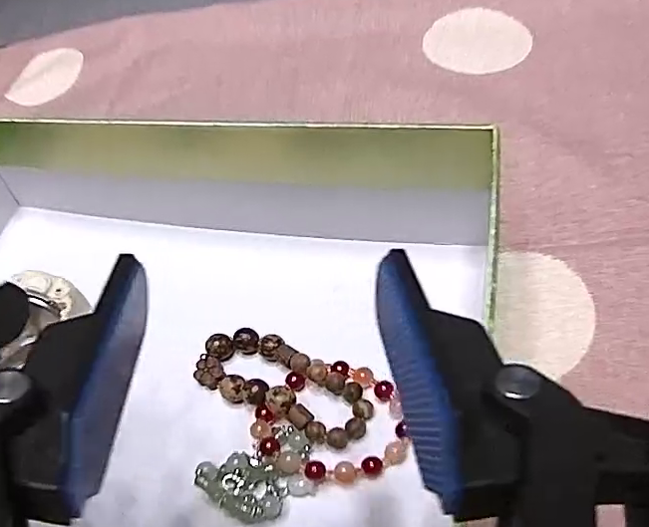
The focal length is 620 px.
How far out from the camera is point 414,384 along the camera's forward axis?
101mm

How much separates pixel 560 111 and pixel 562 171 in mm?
48

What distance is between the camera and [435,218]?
0.27m

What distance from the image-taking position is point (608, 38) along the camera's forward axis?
1.143 feet

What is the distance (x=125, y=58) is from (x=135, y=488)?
0.32m

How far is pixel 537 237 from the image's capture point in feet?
0.91

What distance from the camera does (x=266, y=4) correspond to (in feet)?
1.42

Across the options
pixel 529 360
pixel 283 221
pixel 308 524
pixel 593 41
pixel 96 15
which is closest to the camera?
pixel 308 524

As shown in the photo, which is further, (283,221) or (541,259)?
(283,221)

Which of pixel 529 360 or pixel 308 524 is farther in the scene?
pixel 529 360

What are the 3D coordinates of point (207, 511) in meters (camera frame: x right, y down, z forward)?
(-0.042, 0.099, 0.225)

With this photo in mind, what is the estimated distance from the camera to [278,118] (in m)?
0.36

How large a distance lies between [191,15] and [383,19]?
152 mm

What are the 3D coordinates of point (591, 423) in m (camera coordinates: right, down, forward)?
(0.037, 0.024, 0.080)

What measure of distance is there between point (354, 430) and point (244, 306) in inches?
3.23

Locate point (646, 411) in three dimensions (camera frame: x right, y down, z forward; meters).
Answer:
(0.127, 0.066, 0.217)

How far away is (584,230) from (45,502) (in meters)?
0.26

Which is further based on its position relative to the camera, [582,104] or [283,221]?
[582,104]

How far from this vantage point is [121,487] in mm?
234

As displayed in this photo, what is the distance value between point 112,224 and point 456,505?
284mm

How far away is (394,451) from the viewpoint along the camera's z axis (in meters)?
0.22

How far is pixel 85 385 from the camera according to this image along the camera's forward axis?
8.6cm

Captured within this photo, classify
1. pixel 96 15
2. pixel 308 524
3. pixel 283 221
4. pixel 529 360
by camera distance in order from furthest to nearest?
pixel 96 15
pixel 283 221
pixel 529 360
pixel 308 524
